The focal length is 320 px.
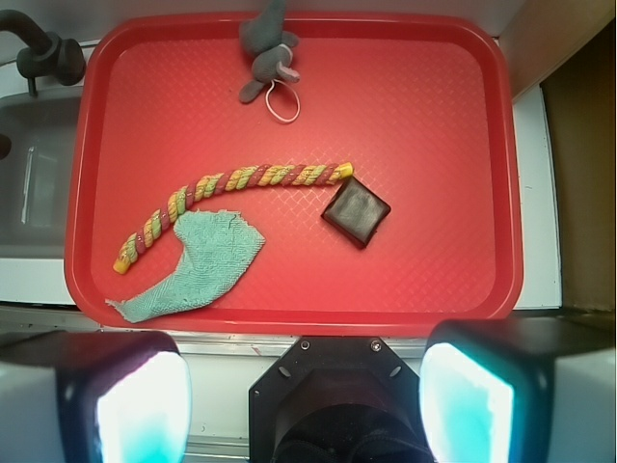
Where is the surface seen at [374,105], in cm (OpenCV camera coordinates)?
(7.7, -12.3, 29.7)

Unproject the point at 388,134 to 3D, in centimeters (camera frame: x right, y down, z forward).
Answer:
(8.9, -9.5, 29.4)

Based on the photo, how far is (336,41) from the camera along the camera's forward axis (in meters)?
0.304

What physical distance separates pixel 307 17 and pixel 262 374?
332 millimetres

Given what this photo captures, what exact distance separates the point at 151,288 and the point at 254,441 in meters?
0.158

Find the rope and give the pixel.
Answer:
(230, 180)

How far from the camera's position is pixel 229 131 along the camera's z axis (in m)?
0.296

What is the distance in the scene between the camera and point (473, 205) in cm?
28.6

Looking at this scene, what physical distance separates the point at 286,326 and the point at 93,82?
0.296 metres

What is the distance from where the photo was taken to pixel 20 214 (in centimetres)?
30.2

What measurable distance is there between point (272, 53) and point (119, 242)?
8.63 inches

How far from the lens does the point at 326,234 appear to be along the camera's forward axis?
0.286 metres

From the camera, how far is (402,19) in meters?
0.290

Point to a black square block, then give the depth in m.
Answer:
[357,212], 0.265 m

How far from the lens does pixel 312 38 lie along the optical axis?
30.5cm

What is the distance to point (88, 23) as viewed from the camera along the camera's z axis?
0.298 m
